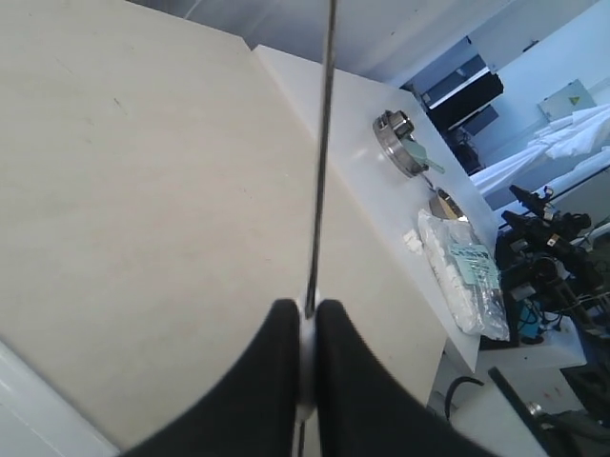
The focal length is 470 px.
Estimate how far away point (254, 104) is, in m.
0.807
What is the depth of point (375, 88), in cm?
167.0
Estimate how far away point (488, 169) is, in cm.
358.6
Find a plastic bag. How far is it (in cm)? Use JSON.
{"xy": [462, 264], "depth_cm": 99.3}
